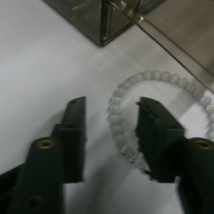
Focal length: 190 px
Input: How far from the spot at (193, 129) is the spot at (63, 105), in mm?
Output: Approx. 78 mm.
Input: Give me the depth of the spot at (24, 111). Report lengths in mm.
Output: Approx. 112 mm.
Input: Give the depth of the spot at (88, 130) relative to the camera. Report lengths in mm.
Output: Approx. 111 mm.
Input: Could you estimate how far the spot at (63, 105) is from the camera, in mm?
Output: Approx. 116 mm.
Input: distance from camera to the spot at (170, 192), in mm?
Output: Approx. 100 mm.
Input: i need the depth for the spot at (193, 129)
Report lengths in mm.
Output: Approx. 115 mm.
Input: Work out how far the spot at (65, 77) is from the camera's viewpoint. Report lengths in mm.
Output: Approx. 124 mm.
